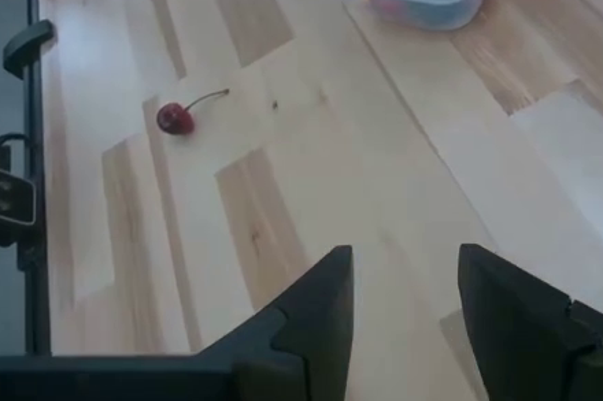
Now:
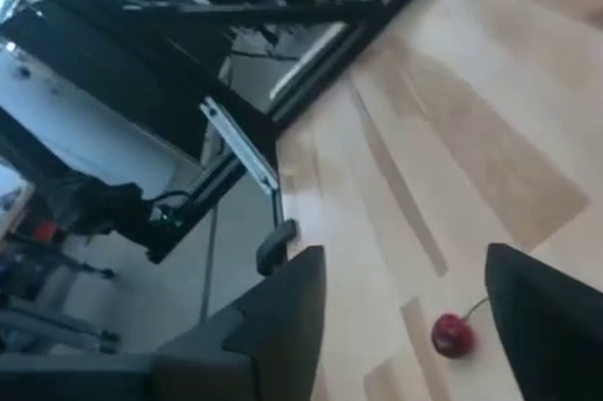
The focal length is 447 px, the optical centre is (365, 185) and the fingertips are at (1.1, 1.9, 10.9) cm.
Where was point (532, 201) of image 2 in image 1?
[257, 30]
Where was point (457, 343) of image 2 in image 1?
[178, 124]
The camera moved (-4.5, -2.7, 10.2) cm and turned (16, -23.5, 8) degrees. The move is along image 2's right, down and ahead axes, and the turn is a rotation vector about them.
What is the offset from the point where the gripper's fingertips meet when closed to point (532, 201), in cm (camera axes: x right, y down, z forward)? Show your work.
Same point in image 1: (257, 30)
Lens distortion: small
Without the rotation = (257, 30) rotated by (-16, 23.5, -8) degrees = (434, 166)
Shift in x = 434 - 532 = -98 px
Pixels from centre = 434 - 365 = 69 px
Depth = (focal length * move right - pixels from centre * move ahead) / shift = (447 * (-4.5) - 69 * 10.2) / (-98) = (-2011.5 - 703.8) / (-98) = -2715.3 / (-98) = 27.7 cm
Right of the camera = (x - centre x) * depth / focal length = (532 - 365) * 27.7 / 447 = 10.3 cm
Down from the camera = (y - centre y) * depth / focal length = (201 - 185) * 27.7 / 447 = 1.0 cm
Offset = (right, down, depth) - fingertips = (10.3, 1.0, 27.7) - (1.1, 1.9, 10.9) = (9.2, -0.9, 16.8) cm
Between the fingers? no
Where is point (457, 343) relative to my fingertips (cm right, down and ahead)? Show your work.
Same point in image 1: (178, 124)
Lens distortion: small
Without the rotation = (178, 124) rotated by (-16, 23.5, -8) degrees = (374, 263)
Shift in x = 374 - 457 = -83 px
Pixels from centre = 374 - 365 = 9 px
Depth = (focal length * move right - pixels from centre * move ahead) / shift = (447 * (-4.5) - 9 * 10.2) / (-83) = (-2011.5 - 91.8) / (-83) = -2103.3 / (-83) = 25.3 cm
Right of the camera = (x - centre x) * depth / focal length = (457 - 365) * 25.3 / 447 = 5.2 cm
Down from the camera = (y - centre y) * depth / focal length = (343 - 185) * 25.3 / 447 = 8.9 cm
Offset = (right, down, depth) - fingertips = (5.2, 8.9, 25.3) - (1.1, 1.9, 10.9) = (4.1, 7.0, 14.4) cm
Between the fingers? no
